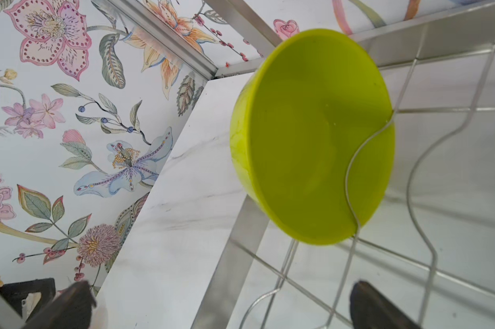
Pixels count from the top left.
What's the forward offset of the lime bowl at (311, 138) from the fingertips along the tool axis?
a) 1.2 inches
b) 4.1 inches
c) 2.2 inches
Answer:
b
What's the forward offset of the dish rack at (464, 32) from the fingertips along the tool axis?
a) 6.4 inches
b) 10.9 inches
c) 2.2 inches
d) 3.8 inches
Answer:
d
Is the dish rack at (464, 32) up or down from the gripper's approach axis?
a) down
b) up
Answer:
b
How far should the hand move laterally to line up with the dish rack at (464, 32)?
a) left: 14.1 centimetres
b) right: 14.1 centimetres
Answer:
b
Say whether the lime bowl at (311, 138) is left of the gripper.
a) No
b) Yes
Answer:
a
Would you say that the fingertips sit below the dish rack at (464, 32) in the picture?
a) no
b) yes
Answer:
b
